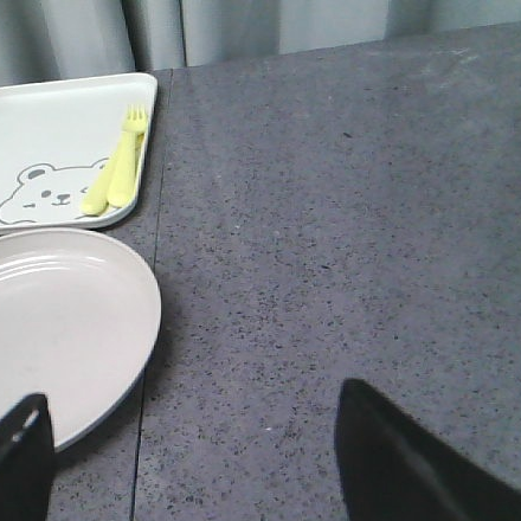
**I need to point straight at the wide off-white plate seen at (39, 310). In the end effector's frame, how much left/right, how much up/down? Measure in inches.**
Left by 4.4 in, down by 4.0 in.

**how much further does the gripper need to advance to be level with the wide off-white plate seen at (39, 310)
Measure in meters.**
0.278 m.

